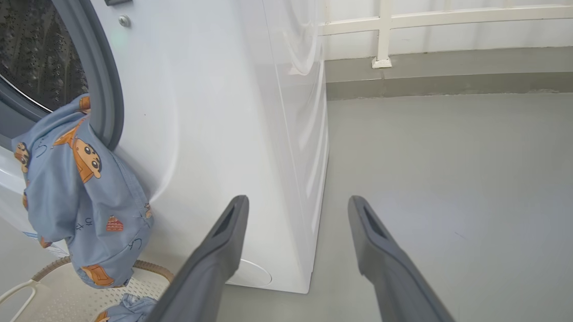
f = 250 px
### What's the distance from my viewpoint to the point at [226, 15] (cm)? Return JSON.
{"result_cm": 16.0}

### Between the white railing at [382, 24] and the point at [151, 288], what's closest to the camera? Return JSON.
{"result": "point at [151, 288]"}

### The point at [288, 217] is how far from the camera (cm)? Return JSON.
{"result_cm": 28.9}

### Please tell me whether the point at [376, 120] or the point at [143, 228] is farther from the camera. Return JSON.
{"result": "point at [376, 120]"}

